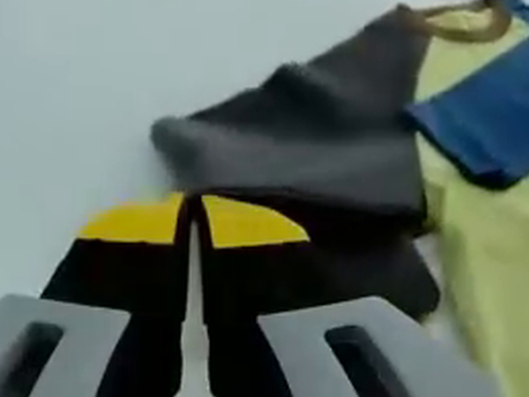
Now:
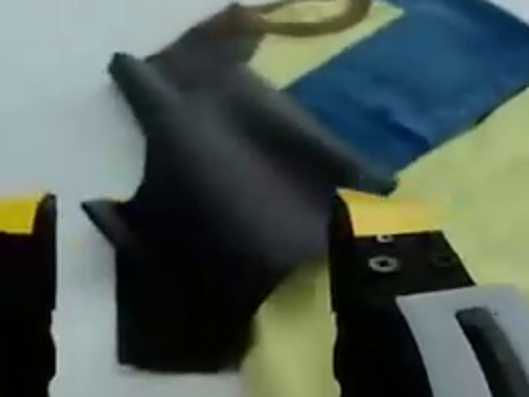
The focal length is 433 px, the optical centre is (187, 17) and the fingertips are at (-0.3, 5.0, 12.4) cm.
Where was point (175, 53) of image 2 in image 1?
[357, 46]
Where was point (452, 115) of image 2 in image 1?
out of view
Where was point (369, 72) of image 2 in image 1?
[522, 79]
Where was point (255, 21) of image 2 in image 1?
[422, 23]
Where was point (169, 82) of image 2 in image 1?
[350, 73]
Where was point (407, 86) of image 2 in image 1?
out of view
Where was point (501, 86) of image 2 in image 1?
out of view
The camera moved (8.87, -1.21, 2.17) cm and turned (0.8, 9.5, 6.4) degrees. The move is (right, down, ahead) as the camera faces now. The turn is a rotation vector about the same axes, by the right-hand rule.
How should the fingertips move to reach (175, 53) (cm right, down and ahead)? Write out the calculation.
Match in image 1: (357, 46)
Lens distortion: too large to triangulate
Depth ≈ 30.1 cm
Right of the camera = (x - centre x) × depth / focal length = (175 - 187) × 30.1 / 433 = -0.8 cm
Down from the camera = (y - centre y) × depth / focal length = (53 - 17) × 30.1 / 433 = 2.5 cm
From the fingertips = (right, down, depth) - fingertips = (-0.8, 2.5, 30.1) - (-0.3, 5.0, 12.4) = (-0.5, -2.5, 17.7) cm
Between the fingers? no
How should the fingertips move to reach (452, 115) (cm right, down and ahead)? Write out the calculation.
Match in image 1: out of view, so can't triangulate
Depth ≈ 23.4 cm
Right of the camera ≈ 16.9 cm
Down from the camera ≈ 6.3 cm
From the fingertips = (right, down, depth) - fingertips = (16.9, 6.3, 23.4) - (-0.3, 5.0, 12.4) = (17.2, 1.3, 11.0) cm
Between the fingers? no
